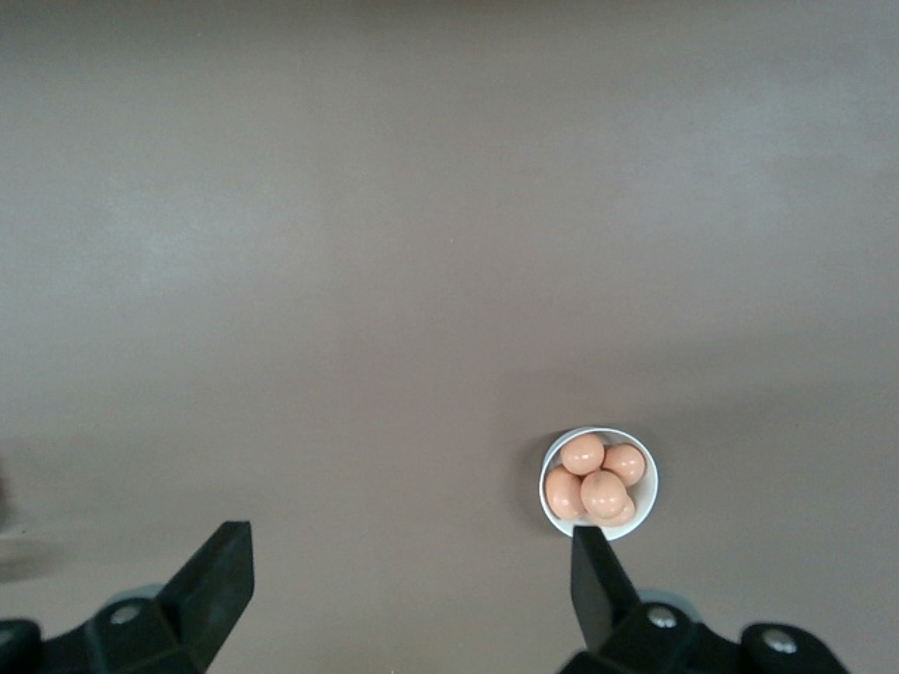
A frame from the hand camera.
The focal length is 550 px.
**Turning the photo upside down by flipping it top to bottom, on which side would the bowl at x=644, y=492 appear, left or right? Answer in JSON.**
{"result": "right"}

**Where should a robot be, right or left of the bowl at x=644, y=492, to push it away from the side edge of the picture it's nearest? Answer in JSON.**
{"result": "right"}

